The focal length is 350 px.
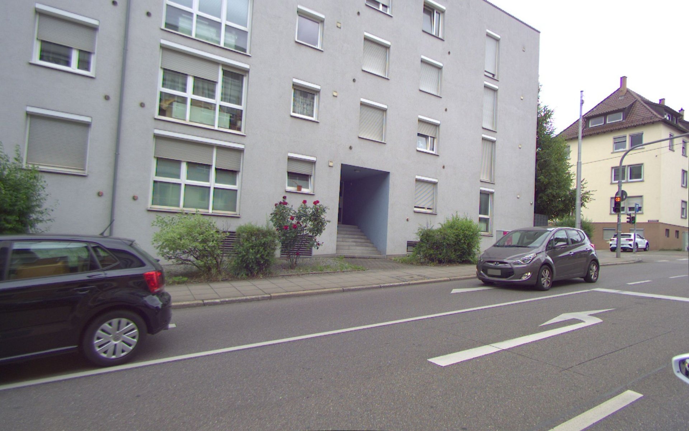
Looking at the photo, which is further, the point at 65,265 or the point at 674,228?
the point at 674,228

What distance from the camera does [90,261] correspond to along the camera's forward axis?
4.10 m

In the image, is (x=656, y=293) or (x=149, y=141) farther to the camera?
(x=149, y=141)

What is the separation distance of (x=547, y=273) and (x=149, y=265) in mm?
8977

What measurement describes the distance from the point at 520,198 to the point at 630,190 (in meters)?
20.9

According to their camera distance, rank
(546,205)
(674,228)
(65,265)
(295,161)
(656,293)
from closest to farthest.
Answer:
(65,265)
(656,293)
(295,161)
(546,205)
(674,228)

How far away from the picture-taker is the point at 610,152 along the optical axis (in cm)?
3481

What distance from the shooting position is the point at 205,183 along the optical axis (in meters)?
11.9

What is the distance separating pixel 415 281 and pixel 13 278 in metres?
8.24

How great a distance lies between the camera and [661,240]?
32.2 metres

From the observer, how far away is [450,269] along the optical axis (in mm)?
11847

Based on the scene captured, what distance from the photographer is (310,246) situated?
13.6 m

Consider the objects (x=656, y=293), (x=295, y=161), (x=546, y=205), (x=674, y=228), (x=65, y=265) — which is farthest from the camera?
(x=674, y=228)

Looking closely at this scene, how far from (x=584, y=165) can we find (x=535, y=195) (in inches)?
794

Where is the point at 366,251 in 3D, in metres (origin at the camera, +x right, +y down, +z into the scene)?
(0.83, 1.38, 15.39)

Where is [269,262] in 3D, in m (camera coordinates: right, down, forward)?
(-2.27, 1.23, 10.34)

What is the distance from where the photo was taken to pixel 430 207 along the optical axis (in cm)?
1712

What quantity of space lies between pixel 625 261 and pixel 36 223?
2167 cm

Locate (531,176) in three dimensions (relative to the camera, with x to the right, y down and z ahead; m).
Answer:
(11.03, -2.38, 21.14)

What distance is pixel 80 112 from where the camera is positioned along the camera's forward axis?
998cm

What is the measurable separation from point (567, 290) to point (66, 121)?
13.8 meters

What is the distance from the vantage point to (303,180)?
45.3 feet

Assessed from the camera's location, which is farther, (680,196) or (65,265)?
(680,196)
